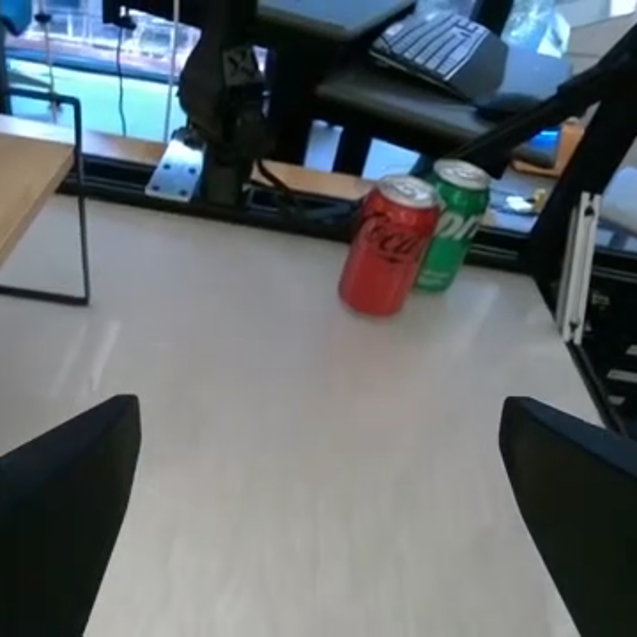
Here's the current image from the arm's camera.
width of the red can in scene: 58 mm
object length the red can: 127 mm
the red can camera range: 463 mm
